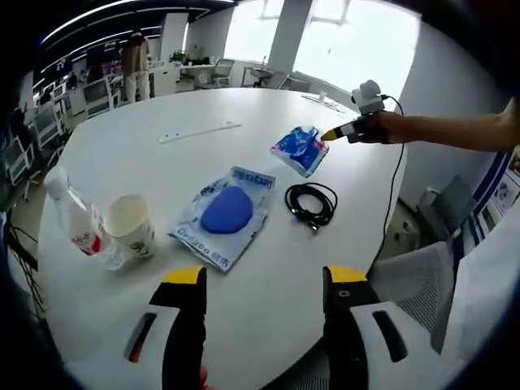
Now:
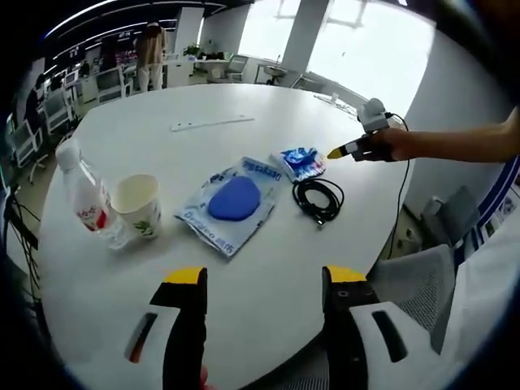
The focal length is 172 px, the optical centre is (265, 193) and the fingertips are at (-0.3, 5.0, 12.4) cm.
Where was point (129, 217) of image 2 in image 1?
[123, 239]
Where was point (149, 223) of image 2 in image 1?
[144, 243]
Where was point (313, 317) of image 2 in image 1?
[314, 322]
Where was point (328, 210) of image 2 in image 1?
[322, 215]
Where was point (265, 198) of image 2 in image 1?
[257, 208]
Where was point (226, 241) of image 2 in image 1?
[221, 255]
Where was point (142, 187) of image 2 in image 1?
[133, 209]
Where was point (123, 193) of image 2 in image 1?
[115, 216]
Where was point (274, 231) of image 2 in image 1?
[268, 241]
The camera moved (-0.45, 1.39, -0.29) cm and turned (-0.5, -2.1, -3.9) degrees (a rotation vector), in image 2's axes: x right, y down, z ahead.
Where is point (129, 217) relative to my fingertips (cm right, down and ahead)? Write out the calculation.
Match in image 1: (123, 239)
Lens distortion: too large to triangulate
Depth by eye ≈ 16.0 cm
Right of the camera ≈ -16.5 cm
Down from the camera ≈ 2.9 cm
Offset = (right, down, depth) − fingertips = (-16.5, 2.9, 16.0) − (-0.3, 5.0, 12.4) = (-16.2, -2.1, 3.6) cm
Between the fingers? no
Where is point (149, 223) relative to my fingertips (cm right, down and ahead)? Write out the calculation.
Match in image 1: (144, 243)
Lens distortion: too large to triangulate
Depth by eye ≈ 19.1 cm
Right of the camera ≈ -15.5 cm
Down from the camera ≈ 3.9 cm
Offset = (right, down, depth) − fingertips = (-15.5, 3.9, 19.1) − (-0.3, 5.0, 12.4) = (-15.2, -1.1, 6.7) cm
Between the fingers? no
